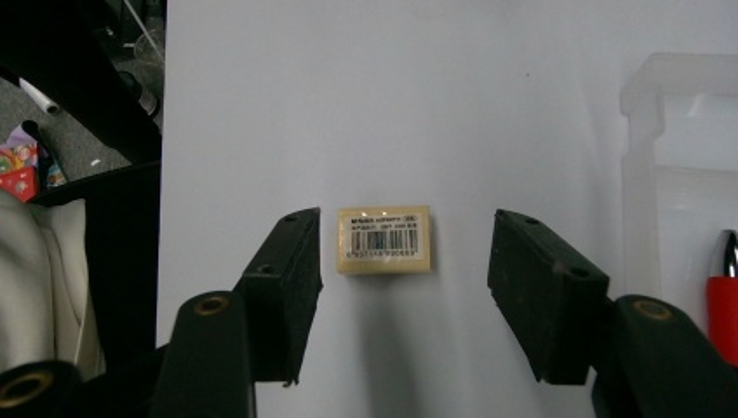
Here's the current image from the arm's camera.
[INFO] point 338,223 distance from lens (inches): 5.3
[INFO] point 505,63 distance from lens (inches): 6.2
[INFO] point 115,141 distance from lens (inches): 16.5
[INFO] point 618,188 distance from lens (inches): 5.4
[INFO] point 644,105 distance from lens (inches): 5.2
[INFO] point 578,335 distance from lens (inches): 2.7
